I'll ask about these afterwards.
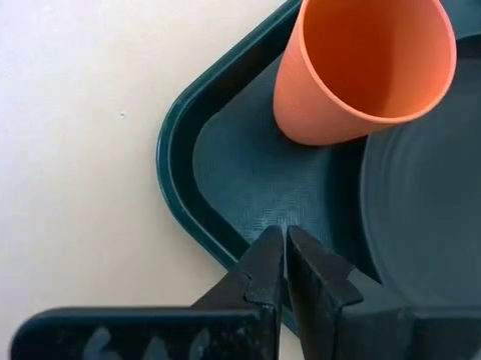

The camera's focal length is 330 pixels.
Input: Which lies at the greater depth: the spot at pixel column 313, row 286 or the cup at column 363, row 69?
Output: The cup at column 363, row 69, it's more distant.
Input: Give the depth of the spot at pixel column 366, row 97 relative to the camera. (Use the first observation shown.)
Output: 19.5 centimeters, roughly.
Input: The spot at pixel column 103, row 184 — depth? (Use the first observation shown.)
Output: It's roughly 22.9 centimeters from the lens.
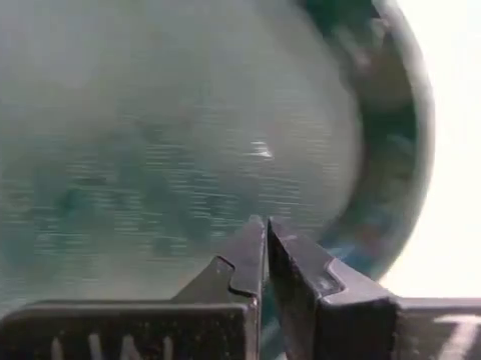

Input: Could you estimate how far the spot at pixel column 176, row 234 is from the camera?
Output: Roughly 13.2 centimeters.
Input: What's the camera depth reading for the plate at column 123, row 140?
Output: Estimated at 12.4 centimeters.
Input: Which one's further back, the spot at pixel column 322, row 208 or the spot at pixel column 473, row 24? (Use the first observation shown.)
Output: The spot at pixel column 473, row 24 is further away.
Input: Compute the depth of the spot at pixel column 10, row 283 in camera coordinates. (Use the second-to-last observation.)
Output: Approximately 21.3 centimeters.
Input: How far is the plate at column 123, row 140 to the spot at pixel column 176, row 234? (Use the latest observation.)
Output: About 4.2 centimeters.
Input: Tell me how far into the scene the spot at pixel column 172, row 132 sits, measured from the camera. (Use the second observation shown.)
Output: I'd say 12.8 centimeters.
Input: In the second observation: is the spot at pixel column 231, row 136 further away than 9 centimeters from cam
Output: Yep
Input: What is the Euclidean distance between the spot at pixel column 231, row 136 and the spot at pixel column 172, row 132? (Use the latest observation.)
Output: Roughly 2.4 centimeters.
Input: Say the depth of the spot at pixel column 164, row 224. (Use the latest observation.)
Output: That's 13.0 centimeters.
